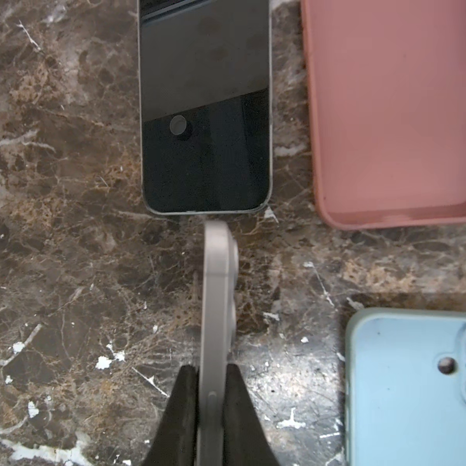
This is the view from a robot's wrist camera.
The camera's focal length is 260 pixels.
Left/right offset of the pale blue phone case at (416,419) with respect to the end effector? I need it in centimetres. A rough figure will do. That's 10 centimetres to the right.
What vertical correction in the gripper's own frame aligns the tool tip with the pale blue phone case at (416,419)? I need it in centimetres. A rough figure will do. It's 4 centimetres down.
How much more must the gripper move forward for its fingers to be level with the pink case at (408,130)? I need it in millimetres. 66 millimetres along the approach axis.
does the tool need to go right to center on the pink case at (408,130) yes
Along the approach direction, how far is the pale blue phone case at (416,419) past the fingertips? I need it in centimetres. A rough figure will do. Estimated 1 centimetre.
